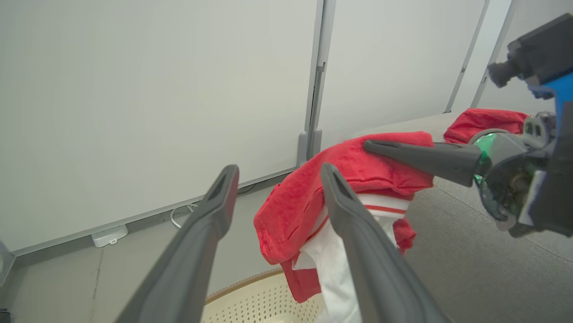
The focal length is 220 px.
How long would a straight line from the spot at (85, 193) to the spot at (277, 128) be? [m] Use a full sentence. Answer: The spot at (277, 128) lies at a distance from the spot at (85, 193) of about 0.600 meters.
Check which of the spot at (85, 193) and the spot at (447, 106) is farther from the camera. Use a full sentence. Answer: As for the spot at (85, 193) and the spot at (447, 106), the farther away is the spot at (447, 106).
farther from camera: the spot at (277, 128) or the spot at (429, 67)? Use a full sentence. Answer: Of the spot at (277, 128) and the spot at (429, 67), the more remote from the camera is the spot at (429, 67).
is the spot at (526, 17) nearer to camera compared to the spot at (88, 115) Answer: no
